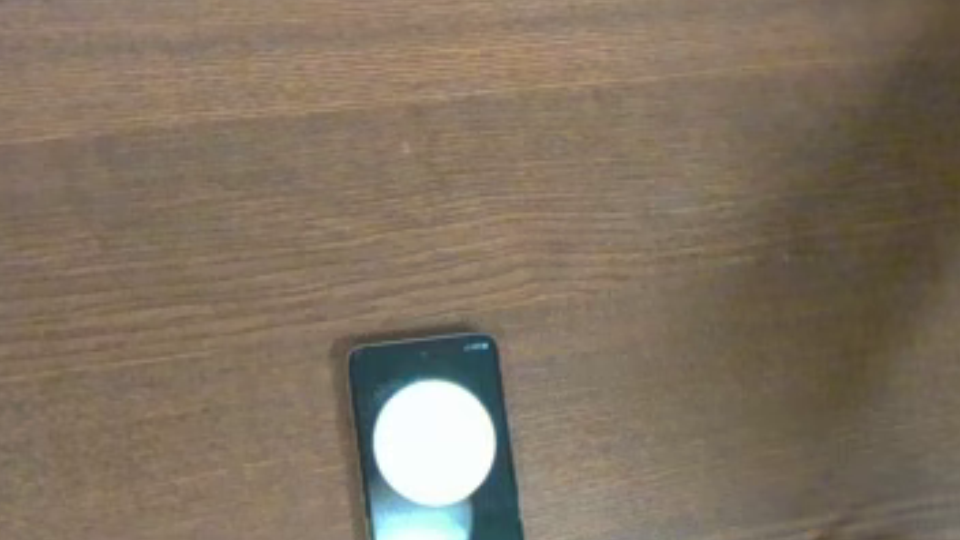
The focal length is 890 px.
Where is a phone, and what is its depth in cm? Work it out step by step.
Position in the image: (429, 380)
Edge pixels: (370, 531), (519, 513)
Apparent size = √((519 − 370)² + (531 − 513)²) = 150 px
Actual size ≈ 6.9 cm
Depth = focal length × actual size ÷ apparent size = 890 × 6.9 ÷ 150 = 40.9 cm
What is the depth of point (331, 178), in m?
0.417
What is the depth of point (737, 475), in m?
0.448
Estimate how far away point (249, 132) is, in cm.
41.0
